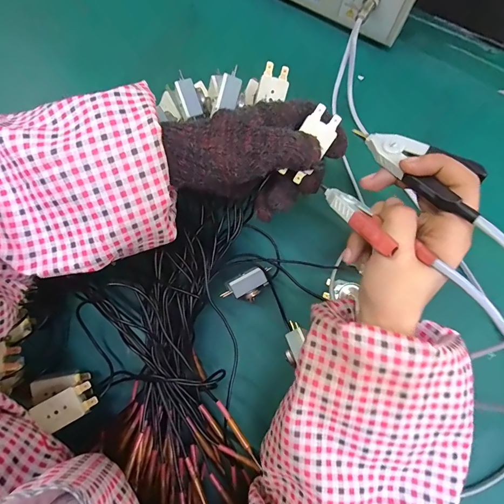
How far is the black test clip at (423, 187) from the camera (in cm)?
22.2
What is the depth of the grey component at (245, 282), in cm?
33.4
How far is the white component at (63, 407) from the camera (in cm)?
29.1
